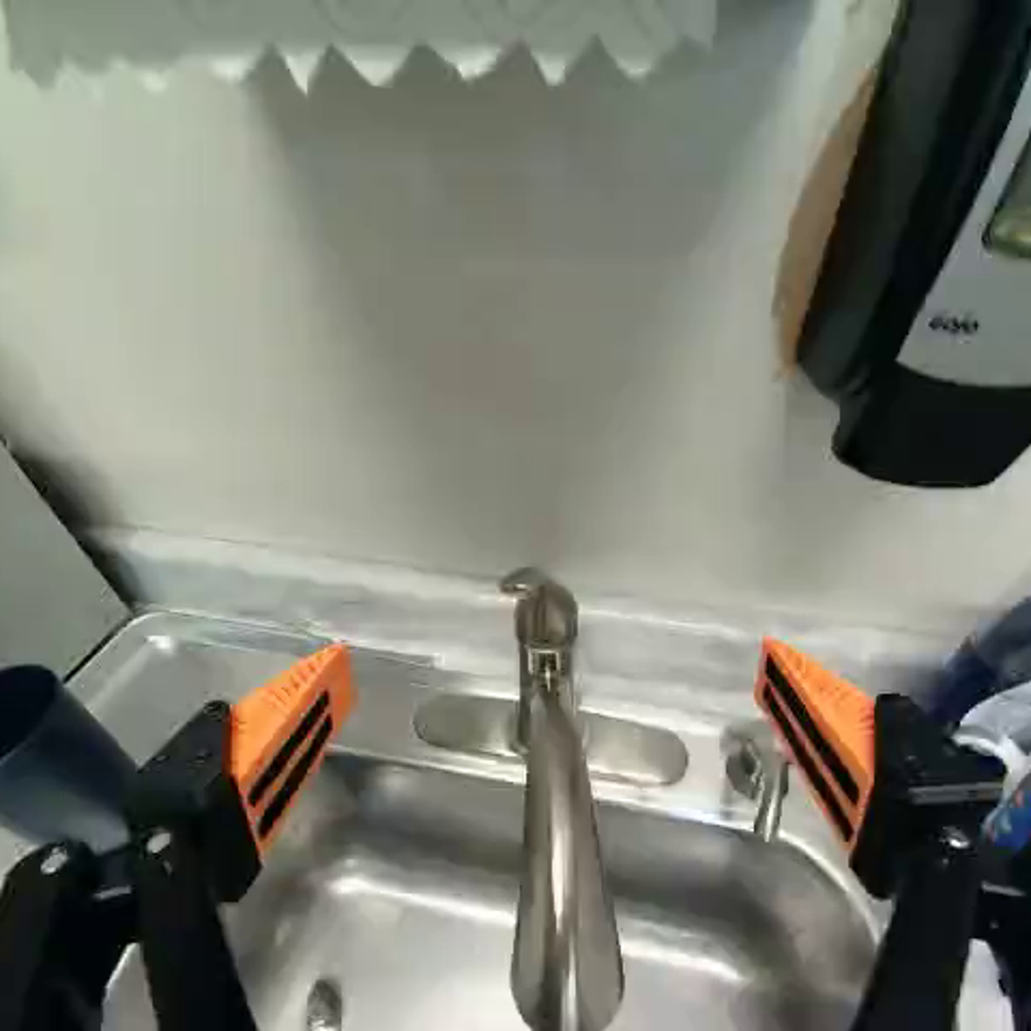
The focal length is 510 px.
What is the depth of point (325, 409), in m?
0.43
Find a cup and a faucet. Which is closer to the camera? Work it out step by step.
Cup: pixel (24, 759), depth ≈ 31.1 cm
Faucet: pixel (565, 860), depth ≈ 23.8 cm
Depths: 23.8 < 31.1
Answer: faucet
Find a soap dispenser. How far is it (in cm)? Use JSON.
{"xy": [1004, 258], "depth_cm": 20.6}
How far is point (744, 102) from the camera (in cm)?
26.1
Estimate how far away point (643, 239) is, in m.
0.31
